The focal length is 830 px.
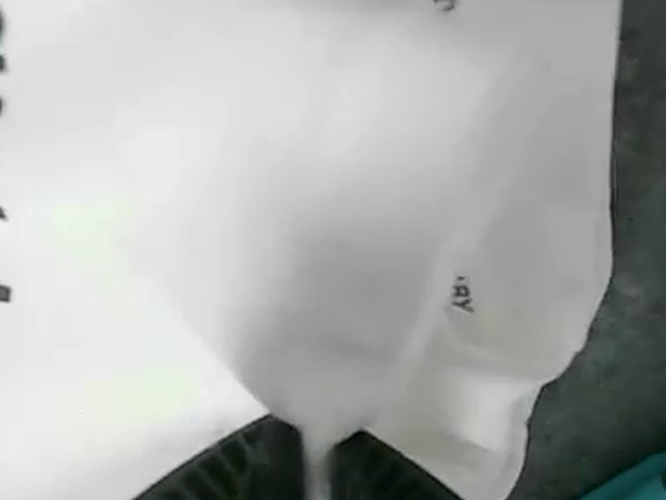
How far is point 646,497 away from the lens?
0.15 m

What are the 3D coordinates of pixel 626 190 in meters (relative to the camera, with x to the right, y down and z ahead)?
(0.052, -0.010, 0.146)

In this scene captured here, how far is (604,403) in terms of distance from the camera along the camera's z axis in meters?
0.16

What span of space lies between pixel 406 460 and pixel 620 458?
0.07 metres

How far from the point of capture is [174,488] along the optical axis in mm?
109

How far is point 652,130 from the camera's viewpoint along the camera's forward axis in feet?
0.46

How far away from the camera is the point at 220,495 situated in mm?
110

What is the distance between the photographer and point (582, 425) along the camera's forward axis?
16.7 centimetres

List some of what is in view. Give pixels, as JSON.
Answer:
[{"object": "white shirt", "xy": [130, 233]}]

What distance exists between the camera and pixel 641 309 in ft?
0.51

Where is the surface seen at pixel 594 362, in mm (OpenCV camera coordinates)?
(52, 22, 161)

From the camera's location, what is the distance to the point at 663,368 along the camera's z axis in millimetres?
160
